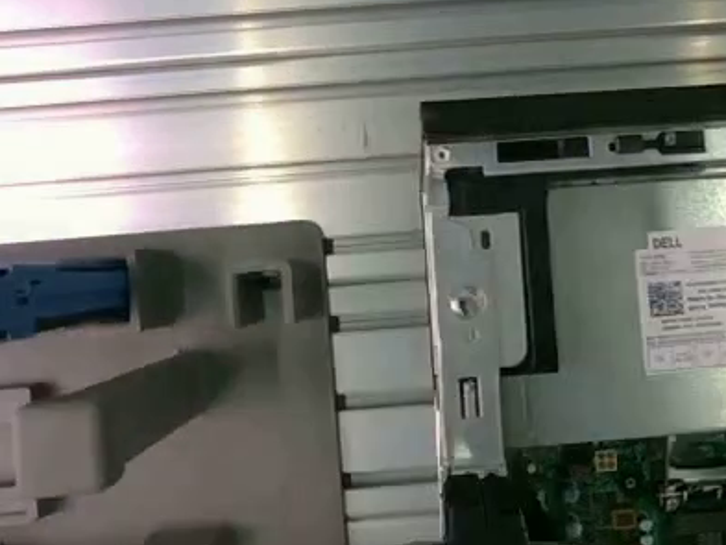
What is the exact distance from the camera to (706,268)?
0.21 meters

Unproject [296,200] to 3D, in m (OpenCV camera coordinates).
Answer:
(-0.033, -0.037, 0.380)

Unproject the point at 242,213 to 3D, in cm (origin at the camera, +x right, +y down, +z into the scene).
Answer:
(-6.1, -3.1, 38.2)

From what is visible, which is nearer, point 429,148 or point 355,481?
point 429,148

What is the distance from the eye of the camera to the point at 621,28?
36.6cm

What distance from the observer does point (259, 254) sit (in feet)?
1.24

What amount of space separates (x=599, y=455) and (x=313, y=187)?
0.633 ft

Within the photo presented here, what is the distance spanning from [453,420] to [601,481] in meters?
0.18

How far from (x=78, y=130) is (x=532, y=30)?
0.24 m

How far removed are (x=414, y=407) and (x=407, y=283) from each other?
6.3cm

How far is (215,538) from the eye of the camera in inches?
14.55

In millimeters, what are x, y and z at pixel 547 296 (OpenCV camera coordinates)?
(53, 7, 206)

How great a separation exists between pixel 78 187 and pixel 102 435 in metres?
0.19

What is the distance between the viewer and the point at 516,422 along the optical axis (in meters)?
0.21

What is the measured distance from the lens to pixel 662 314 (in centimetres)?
21.2

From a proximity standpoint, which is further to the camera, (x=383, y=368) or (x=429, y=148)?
(x=383, y=368)

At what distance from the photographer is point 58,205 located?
391 mm

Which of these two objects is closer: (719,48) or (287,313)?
(287,313)

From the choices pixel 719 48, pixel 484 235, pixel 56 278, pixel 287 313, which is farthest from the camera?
pixel 719 48

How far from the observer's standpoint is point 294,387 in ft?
1.24

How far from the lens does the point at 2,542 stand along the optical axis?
1.264 feet

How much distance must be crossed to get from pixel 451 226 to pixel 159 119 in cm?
23.3

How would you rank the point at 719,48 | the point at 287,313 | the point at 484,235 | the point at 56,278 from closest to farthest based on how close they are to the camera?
the point at 484,235 < the point at 56,278 < the point at 287,313 < the point at 719,48
